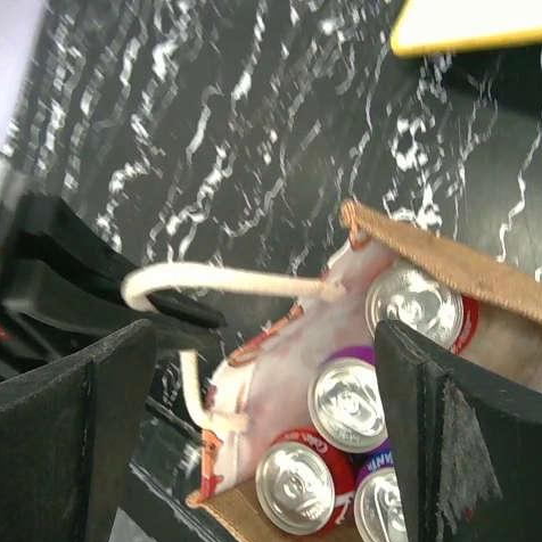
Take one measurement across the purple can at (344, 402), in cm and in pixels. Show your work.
Physical size: about 5.8 cm
Edge pixels: (336, 352), (352, 452)
Apparent size = sqrt((352 - 336)^2 + (452 - 352)^2) = 101 px
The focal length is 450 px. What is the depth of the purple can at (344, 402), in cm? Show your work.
Distance from the camera = focal length * physical size / apparent size = 450 * 5.8 / 101 = 25.8 cm
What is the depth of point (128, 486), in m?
0.50
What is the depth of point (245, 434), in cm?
28.4
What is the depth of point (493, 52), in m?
0.34
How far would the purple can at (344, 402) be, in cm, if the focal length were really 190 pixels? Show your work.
Distance from the camera = focal length * physical size / apparent size = 190 * 5.8 / 101 = 10.9 cm
